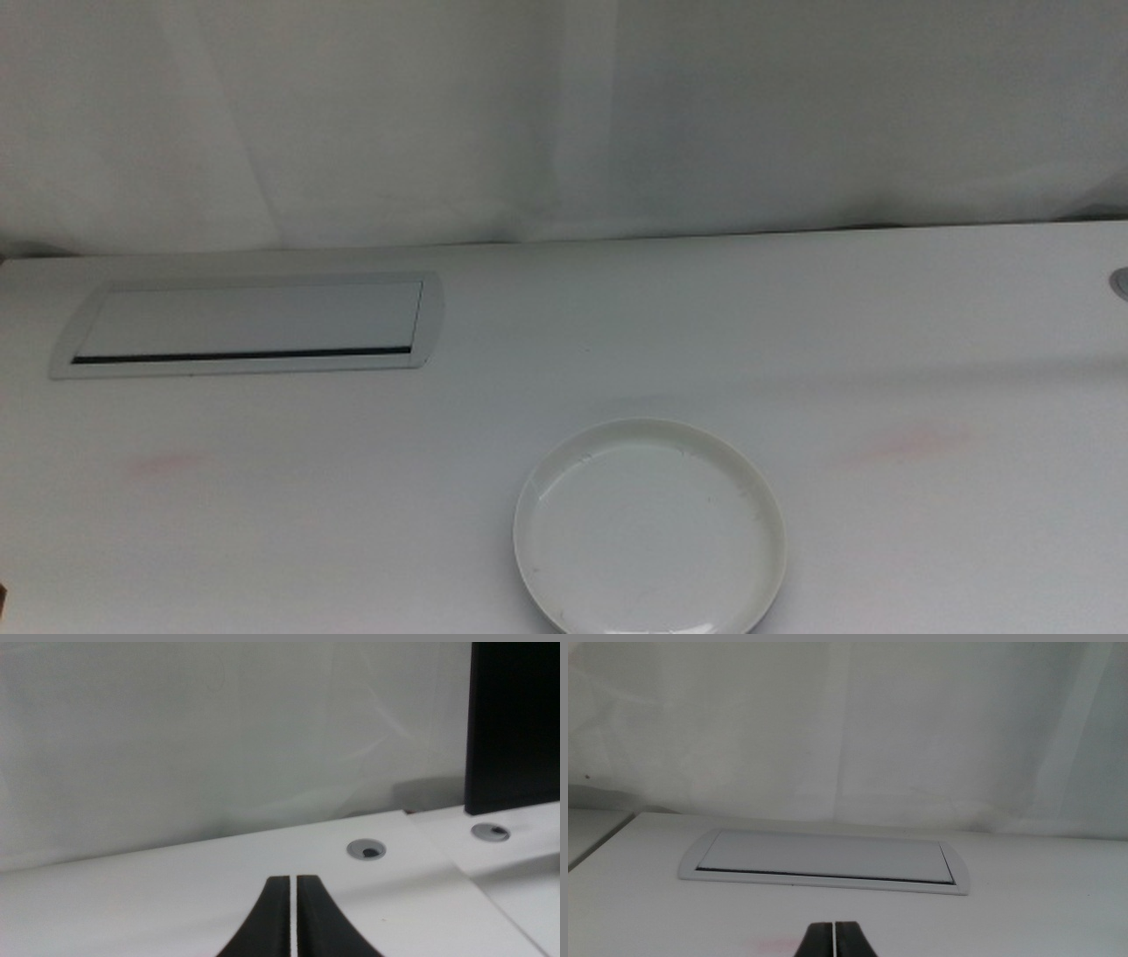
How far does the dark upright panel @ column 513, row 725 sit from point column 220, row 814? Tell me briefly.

It comes to 43.6 cm.

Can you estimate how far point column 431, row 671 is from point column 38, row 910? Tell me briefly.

Around 68.7 cm, point to point.

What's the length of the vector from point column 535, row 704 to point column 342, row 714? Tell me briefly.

Around 27.6 cm, point to point.

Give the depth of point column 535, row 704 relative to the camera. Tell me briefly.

Roughly 43.9 cm from the viewpoint.

